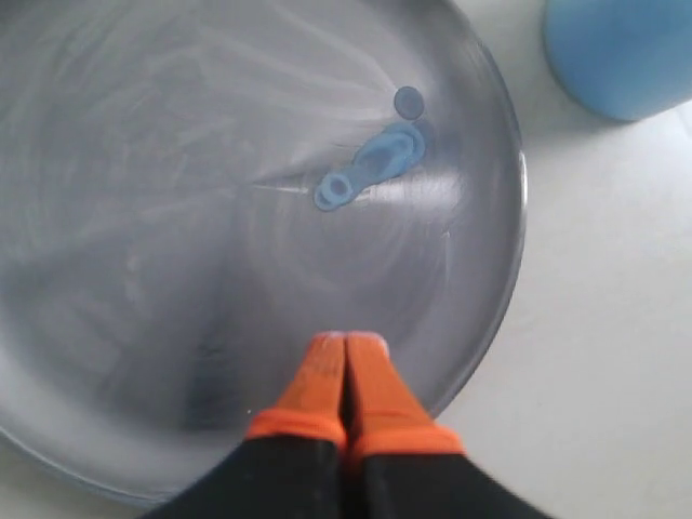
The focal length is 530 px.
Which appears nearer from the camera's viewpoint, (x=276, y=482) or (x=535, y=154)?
(x=276, y=482)

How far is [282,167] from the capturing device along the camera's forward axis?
9.54 inches

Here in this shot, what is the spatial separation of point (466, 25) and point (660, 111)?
11.0cm

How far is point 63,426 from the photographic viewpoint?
0.205 metres

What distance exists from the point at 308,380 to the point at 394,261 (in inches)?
6.15

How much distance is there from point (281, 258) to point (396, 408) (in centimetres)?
15.6

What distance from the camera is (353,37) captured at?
0.837 feet

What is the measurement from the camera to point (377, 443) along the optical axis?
0.076 m

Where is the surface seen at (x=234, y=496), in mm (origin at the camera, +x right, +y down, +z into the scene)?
(-12, 30, 61)

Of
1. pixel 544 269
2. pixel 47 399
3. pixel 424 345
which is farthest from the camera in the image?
pixel 544 269

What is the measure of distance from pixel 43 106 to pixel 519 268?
0.221m

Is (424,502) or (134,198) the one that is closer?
(424,502)

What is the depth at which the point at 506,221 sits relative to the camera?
0.253 m

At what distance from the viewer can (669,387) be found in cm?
26.9

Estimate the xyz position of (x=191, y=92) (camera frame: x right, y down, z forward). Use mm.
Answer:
(-67, -64, 237)

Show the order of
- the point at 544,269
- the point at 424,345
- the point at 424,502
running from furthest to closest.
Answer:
the point at 544,269 → the point at 424,345 → the point at 424,502

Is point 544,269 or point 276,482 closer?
point 276,482

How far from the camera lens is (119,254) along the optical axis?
0.734ft

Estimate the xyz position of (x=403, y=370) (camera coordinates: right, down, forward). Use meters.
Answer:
(0.027, 0.060, 0.239)

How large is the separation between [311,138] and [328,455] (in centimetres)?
19.0

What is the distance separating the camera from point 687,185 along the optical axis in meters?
0.285

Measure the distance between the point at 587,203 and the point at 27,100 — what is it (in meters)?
0.262

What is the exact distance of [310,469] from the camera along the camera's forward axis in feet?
0.223
